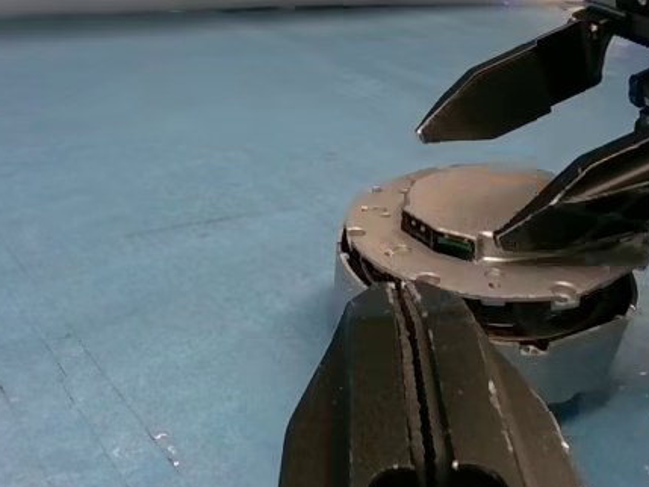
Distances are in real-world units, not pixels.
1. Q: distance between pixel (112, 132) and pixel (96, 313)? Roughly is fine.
17 centimetres or so.
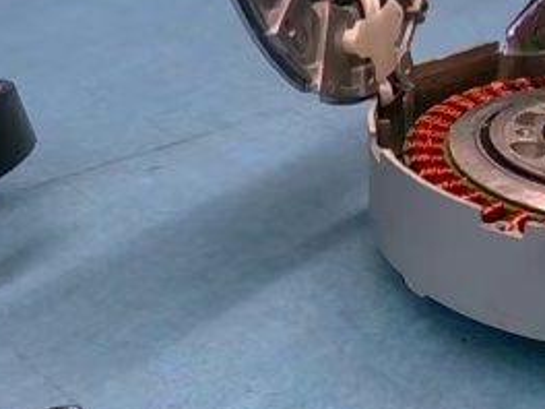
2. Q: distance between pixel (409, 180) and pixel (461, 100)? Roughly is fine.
5 centimetres or so.
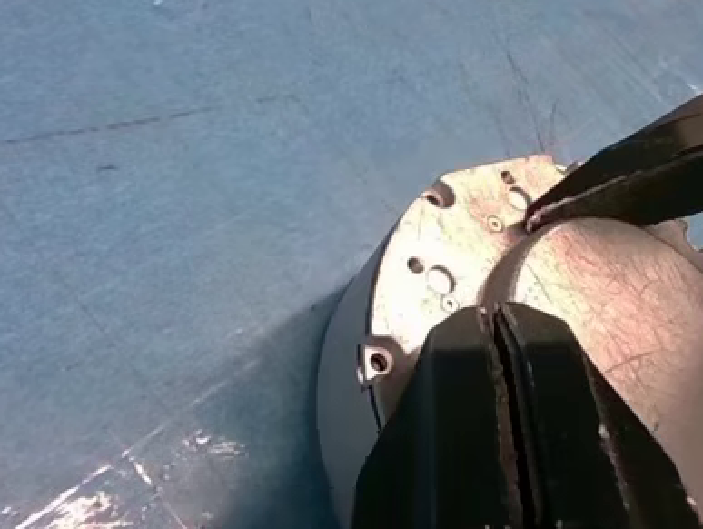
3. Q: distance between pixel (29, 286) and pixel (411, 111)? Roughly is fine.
10 centimetres or so.
